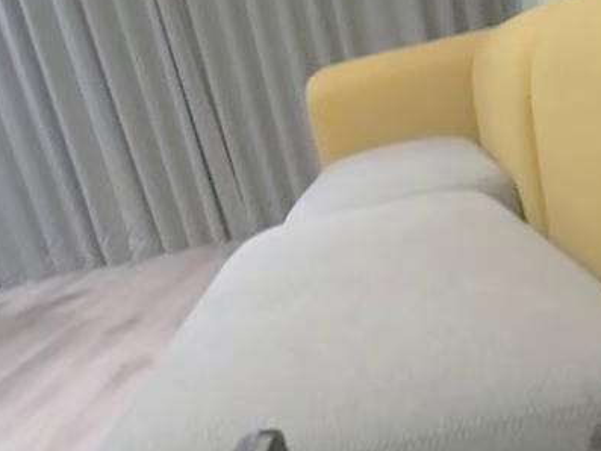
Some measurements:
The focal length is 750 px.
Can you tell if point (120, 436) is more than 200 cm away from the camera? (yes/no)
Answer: no
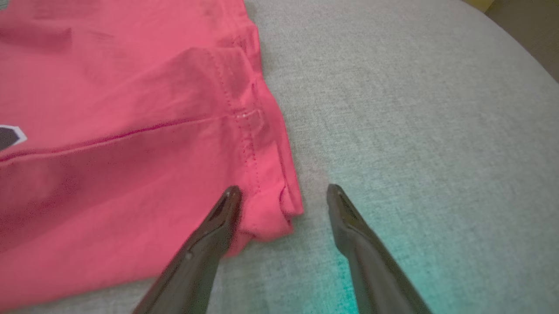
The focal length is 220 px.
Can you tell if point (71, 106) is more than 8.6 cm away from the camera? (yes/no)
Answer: yes
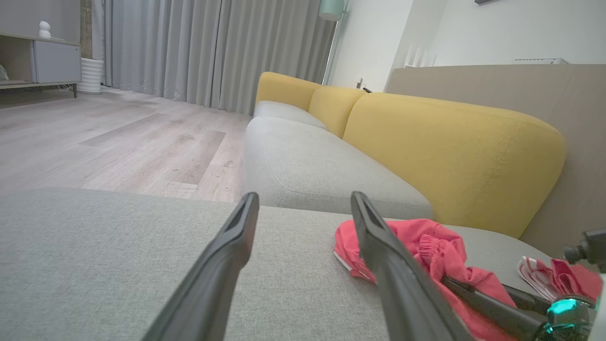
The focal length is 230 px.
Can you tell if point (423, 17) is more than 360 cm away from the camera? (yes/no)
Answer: no
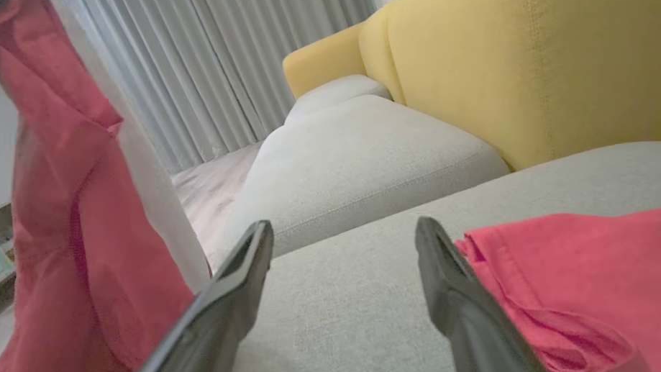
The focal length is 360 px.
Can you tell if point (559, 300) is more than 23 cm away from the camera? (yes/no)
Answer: no
